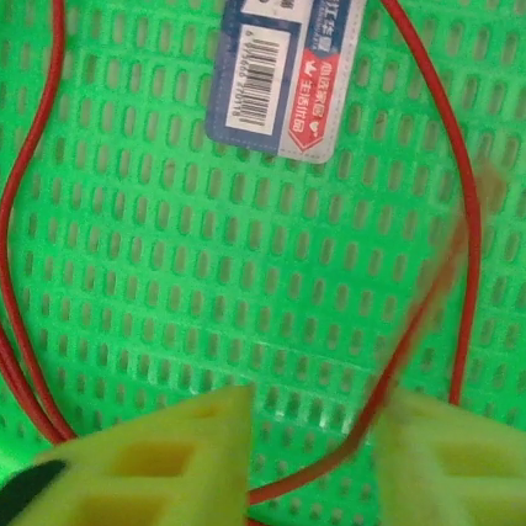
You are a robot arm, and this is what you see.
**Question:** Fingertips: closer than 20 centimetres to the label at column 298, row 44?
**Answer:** yes

